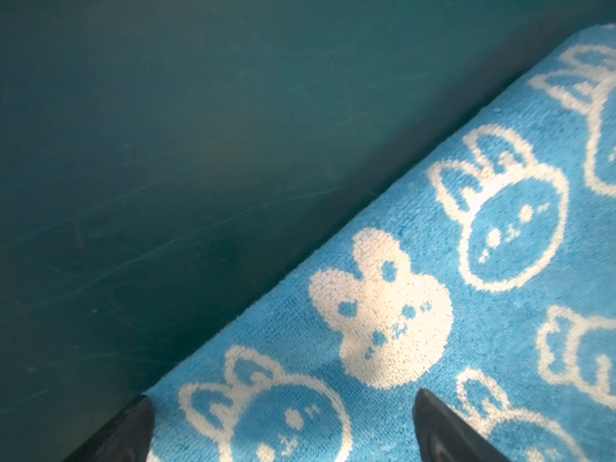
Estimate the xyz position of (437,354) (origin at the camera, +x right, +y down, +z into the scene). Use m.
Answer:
(0.052, 0.047, 0.110)

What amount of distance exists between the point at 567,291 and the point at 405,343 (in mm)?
81

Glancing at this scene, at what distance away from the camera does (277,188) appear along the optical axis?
4.11 inches

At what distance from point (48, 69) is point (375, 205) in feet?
0.41

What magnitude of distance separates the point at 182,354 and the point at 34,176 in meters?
0.08

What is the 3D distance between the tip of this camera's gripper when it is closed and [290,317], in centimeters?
2.4

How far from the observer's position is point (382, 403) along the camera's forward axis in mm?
103

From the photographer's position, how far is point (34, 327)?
79 millimetres

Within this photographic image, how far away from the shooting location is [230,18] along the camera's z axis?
9.9cm

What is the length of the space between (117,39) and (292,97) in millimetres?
65

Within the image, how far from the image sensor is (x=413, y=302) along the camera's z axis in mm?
106

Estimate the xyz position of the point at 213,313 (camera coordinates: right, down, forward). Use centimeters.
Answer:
(-3.7, 3.1, 9.7)

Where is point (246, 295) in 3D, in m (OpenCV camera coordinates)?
(-0.025, 0.024, 0.101)

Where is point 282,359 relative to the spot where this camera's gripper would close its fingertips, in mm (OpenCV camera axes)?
(0, -10, 2)

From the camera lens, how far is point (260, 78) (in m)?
0.10

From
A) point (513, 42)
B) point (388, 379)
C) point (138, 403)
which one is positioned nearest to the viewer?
point (138, 403)

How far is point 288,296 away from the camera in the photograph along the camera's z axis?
3.78 inches

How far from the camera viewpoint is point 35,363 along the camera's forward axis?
79 millimetres

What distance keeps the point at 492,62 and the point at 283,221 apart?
0.403 feet

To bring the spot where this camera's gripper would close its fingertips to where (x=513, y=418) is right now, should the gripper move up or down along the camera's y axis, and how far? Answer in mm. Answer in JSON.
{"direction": "down", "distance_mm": 25}

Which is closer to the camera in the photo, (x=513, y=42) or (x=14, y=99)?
(x=14, y=99)

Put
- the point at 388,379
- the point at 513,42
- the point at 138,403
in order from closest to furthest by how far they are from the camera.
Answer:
1. the point at 138,403
2. the point at 388,379
3. the point at 513,42

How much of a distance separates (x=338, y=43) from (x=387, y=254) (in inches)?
3.30

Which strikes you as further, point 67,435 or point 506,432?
point 506,432

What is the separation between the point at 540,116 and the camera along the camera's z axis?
11.3 cm

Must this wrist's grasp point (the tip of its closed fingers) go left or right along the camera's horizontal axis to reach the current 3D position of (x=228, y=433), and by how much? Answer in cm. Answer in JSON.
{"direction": "left", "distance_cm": 1.9}
